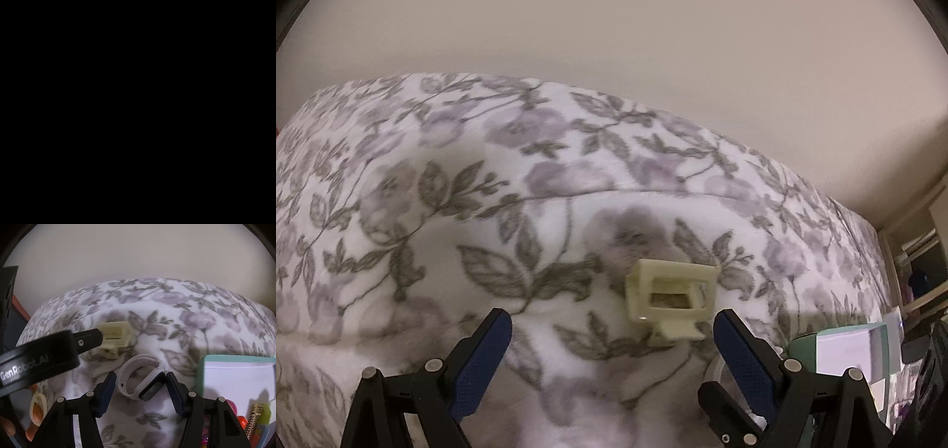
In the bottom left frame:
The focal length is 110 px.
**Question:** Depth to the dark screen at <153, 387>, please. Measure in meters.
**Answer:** From where the picture was taken, the dark screen at <153, 387> is about 0.100 m away.

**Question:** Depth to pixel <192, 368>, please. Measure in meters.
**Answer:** From where the picture was taken, pixel <192, 368> is about 0.127 m away.

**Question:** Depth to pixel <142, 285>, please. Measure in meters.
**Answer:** From where the picture was taken, pixel <142, 285> is about 0.240 m away.

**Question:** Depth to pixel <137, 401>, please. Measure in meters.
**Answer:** From where the picture was taken, pixel <137, 401> is about 0.119 m away.

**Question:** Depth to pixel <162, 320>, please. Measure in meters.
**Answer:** From where the picture was taken, pixel <162, 320> is about 0.170 m away.

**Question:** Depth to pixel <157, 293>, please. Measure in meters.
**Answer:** From where the picture was taken, pixel <157, 293> is about 0.212 m away.

